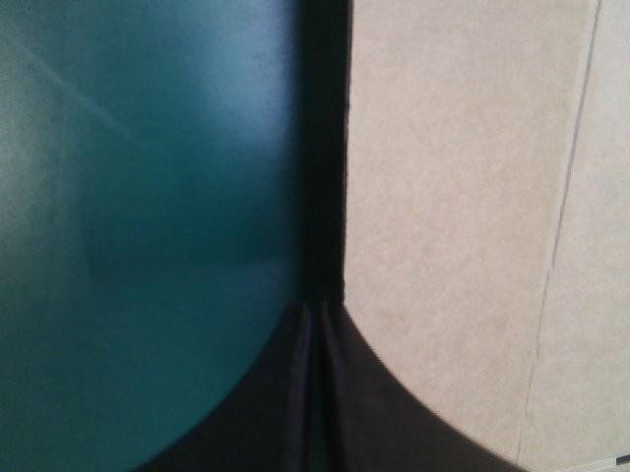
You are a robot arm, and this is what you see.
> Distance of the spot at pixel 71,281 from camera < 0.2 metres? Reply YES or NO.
YES
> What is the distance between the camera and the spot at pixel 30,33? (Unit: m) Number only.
0.12
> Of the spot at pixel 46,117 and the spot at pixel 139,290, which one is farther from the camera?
spot at pixel 139,290
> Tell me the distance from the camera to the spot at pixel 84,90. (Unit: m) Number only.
0.13
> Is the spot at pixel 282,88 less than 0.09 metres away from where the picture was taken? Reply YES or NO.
NO
